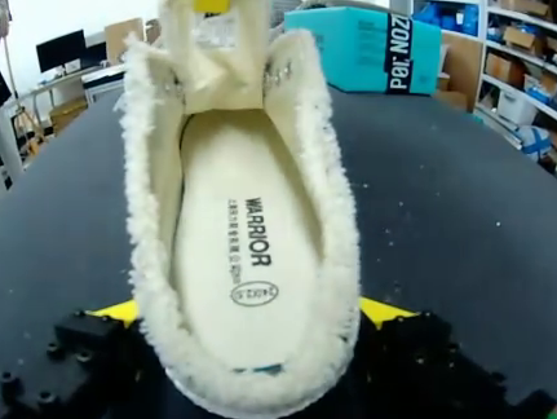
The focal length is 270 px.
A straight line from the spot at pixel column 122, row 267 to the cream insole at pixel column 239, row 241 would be 0.074 m long.
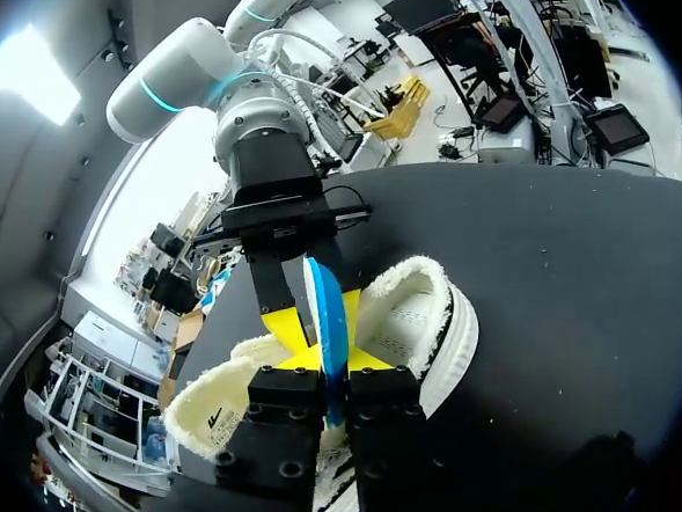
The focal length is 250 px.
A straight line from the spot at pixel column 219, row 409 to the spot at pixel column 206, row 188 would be 4.677 m long.
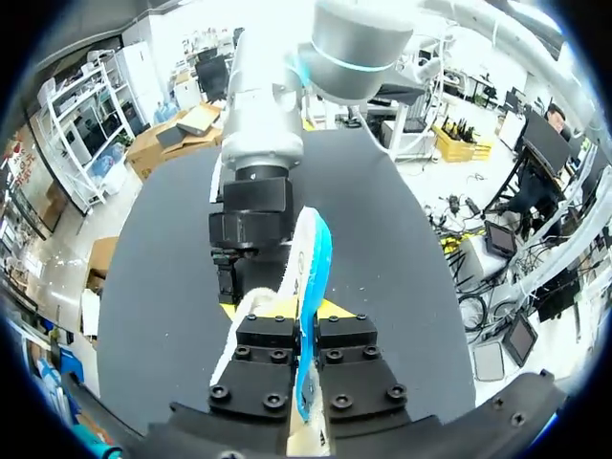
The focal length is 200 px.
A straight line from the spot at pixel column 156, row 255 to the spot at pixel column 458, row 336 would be 0.535 m long.
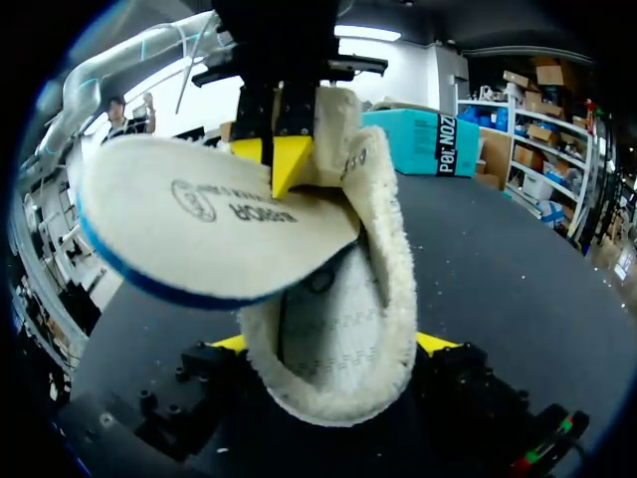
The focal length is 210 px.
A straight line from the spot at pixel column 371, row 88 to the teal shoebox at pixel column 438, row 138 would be 3.242 m long.
